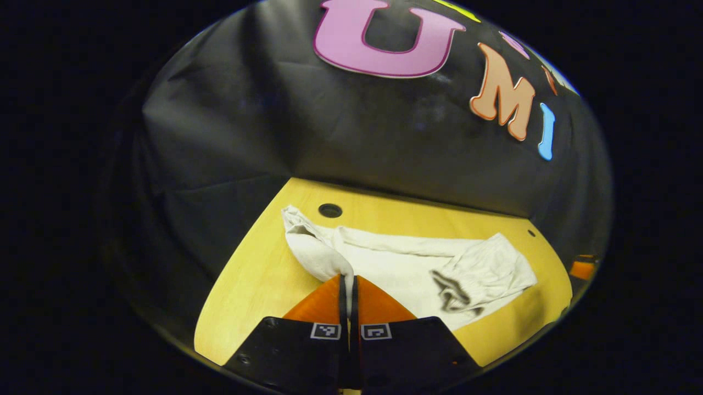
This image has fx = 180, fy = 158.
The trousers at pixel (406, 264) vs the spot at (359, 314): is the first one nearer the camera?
no

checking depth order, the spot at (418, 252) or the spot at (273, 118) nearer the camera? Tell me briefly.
The spot at (418, 252), by the look of it.

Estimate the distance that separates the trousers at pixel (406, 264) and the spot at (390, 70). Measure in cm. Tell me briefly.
Around 40.9 cm, point to point.

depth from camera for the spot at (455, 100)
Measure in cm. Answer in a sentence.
I'd say 27.7 cm.

